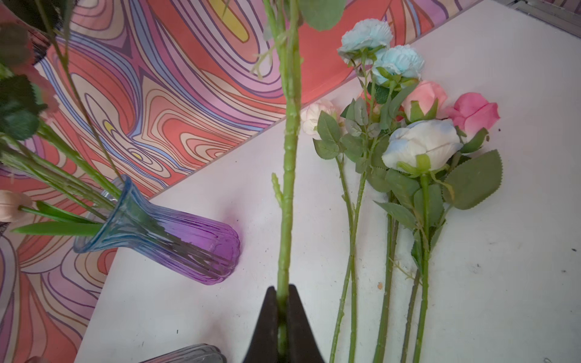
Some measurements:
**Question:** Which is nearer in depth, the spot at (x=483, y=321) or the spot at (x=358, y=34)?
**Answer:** the spot at (x=483, y=321)

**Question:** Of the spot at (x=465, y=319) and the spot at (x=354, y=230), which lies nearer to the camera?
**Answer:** the spot at (x=465, y=319)

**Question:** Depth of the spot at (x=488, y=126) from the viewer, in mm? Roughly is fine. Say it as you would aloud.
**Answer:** two hundred twenty-nine millimetres

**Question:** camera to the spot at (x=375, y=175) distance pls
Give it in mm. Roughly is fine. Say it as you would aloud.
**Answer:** two hundred eighty-one millimetres

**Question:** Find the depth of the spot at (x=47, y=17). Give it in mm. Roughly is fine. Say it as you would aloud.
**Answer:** one hundred seventy-four millimetres

